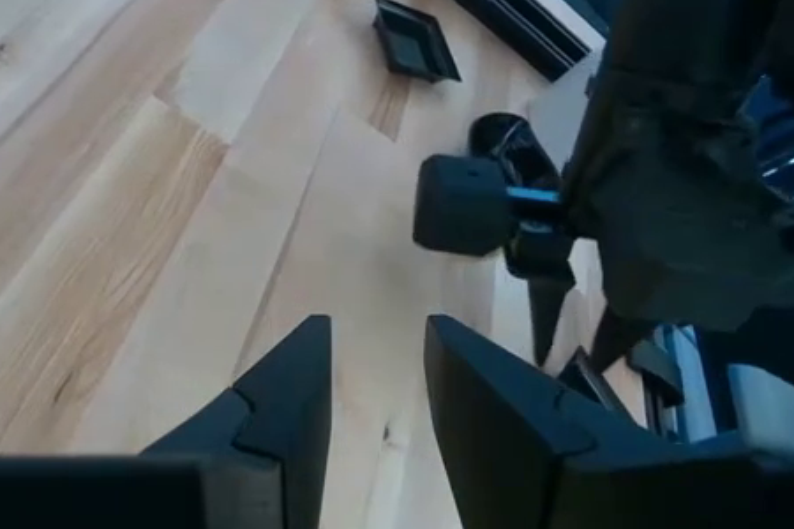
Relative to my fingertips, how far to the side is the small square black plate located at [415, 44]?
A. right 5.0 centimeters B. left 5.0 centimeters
A. right 5.0 centimeters
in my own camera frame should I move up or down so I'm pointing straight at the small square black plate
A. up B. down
A. up
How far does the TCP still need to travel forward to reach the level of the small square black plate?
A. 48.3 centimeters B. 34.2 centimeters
B. 34.2 centimeters
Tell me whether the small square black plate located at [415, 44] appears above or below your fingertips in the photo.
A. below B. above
B. above
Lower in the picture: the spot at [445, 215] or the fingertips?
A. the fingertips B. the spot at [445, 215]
A. the fingertips
